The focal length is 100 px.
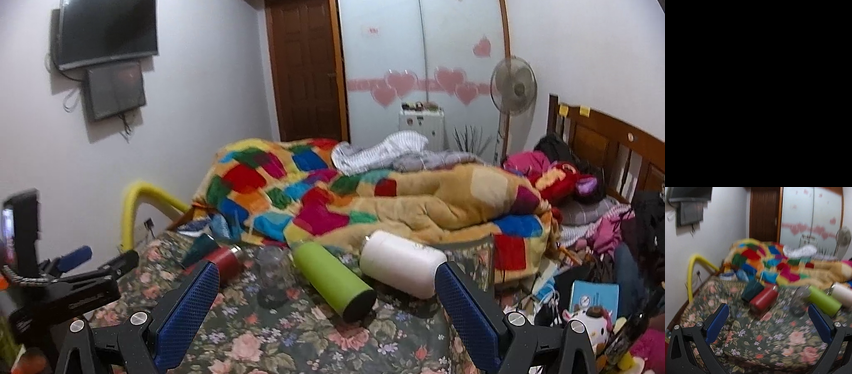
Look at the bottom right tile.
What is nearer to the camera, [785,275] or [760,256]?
[785,275]

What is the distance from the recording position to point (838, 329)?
51 millimetres

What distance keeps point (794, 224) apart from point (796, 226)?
0.07m

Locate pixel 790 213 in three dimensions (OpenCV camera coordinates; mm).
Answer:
(655, -1467, 1627)

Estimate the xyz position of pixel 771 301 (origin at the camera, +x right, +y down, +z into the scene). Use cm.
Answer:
(4.7, 7.8, 34.7)

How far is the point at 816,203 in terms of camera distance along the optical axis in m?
1.27

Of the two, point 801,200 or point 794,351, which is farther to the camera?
point 801,200

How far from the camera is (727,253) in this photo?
192.0 centimetres

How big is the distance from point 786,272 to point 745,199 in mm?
2697

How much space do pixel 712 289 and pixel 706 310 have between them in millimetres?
146

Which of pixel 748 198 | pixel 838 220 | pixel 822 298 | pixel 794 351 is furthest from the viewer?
pixel 748 198

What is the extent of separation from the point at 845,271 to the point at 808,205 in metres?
1.82

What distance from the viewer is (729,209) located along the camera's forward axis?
4.994 feet

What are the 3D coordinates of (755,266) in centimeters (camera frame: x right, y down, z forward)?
(-2.5, -10.2, 70.9)

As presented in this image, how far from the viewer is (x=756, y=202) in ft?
6.84

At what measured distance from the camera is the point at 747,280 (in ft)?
2.13

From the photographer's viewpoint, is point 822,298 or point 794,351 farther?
point 822,298

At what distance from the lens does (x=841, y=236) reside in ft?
3.62

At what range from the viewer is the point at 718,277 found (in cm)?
70.7

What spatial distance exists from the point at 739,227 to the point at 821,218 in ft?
6.77

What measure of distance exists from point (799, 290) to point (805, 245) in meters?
1.70

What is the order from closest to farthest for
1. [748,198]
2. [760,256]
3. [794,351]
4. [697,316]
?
[794,351], [697,316], [760,256], [748,198]

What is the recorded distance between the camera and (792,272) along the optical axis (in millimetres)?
699
